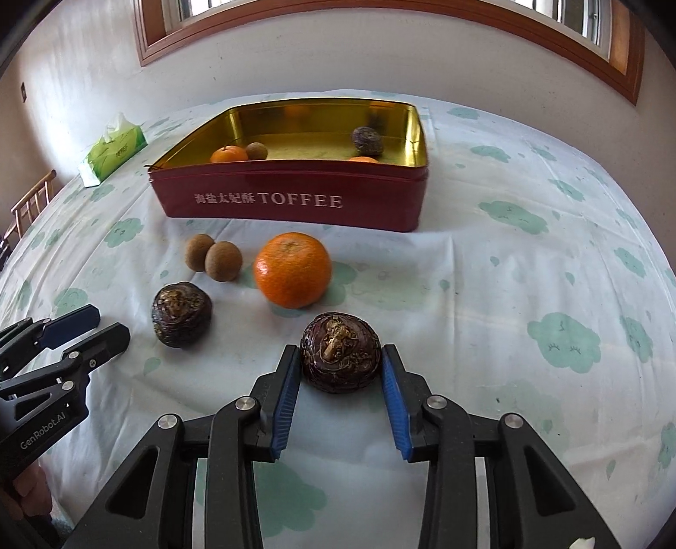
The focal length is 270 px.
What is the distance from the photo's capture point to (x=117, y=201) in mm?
256

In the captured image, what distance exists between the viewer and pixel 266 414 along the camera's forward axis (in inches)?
2.77

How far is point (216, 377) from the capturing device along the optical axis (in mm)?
122

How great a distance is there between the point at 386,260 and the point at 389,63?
0.593m

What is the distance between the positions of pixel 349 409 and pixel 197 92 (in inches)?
37.47

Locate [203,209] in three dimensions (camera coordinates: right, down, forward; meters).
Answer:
(-0.113, -0.056, 0.201)

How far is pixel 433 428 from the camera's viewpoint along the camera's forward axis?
67mm

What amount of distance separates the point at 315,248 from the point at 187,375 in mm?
100

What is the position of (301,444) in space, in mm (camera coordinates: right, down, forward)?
(-17, 77, 101)

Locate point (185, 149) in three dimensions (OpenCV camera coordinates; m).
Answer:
(-0.162, -0.135, 0.227)

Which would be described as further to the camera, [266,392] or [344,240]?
[344,240]

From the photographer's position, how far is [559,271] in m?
0.158

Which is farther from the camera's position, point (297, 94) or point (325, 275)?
point (297, 94)

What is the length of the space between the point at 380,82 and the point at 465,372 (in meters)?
0.662

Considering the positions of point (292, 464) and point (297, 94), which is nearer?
point (292, 464)

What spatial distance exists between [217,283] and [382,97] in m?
0.464

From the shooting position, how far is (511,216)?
197 millimetres

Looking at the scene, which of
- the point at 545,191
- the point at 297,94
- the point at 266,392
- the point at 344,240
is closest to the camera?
the point at 266,392

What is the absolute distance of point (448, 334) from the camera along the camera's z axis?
5.24 inches

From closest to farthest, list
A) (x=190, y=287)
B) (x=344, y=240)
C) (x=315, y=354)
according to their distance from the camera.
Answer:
(x=315, y=354)
(x=190, y=287)
(x=344, y=240)

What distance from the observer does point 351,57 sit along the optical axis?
1.603 ft

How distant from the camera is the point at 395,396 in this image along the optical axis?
0.283 feet

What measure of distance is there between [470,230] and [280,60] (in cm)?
68.2
